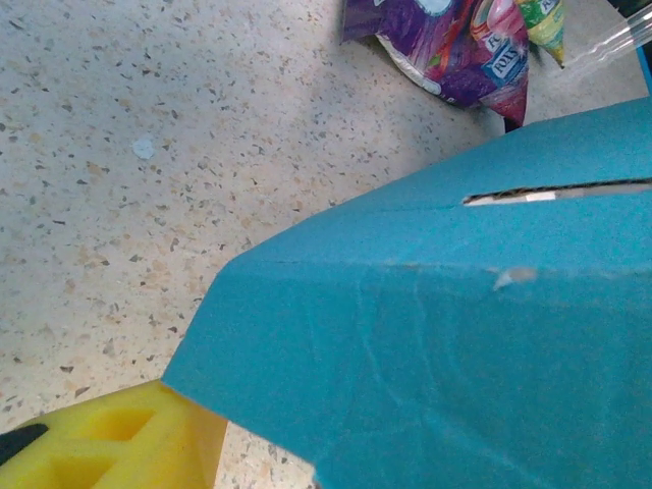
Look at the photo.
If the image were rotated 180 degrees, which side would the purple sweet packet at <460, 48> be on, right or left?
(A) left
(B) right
A
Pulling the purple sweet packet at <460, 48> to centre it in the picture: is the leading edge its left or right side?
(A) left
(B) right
A
